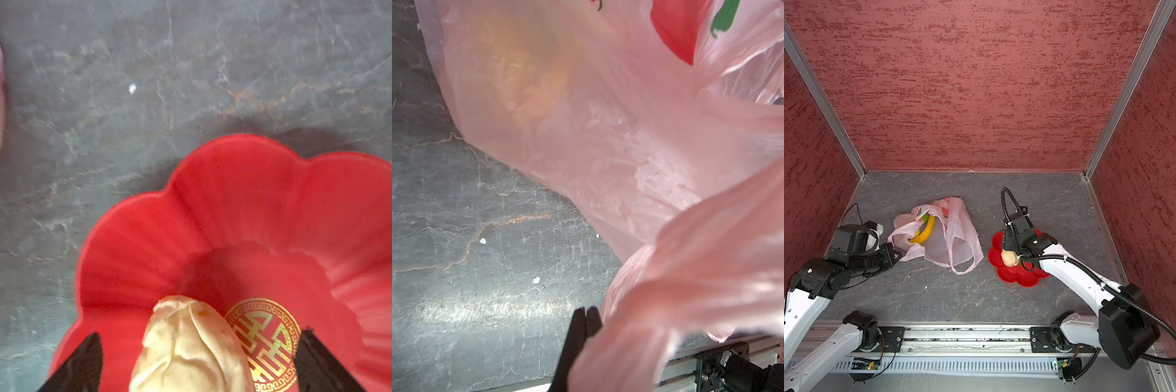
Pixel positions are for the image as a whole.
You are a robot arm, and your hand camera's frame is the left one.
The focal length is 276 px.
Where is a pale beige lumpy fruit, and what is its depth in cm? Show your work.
Location: (190, 371)
Edges: (133, 370), (249, 370)
Apparent size = 249 - 133 = 116 px
True size ≈ 6.3 cm
Distance from the camera = focal length * true size / apparent size = 276 * 6.3 / 116 = 15.0 cm
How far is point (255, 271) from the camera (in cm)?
20.3
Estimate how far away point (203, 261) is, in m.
0.21
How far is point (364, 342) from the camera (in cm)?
18.5
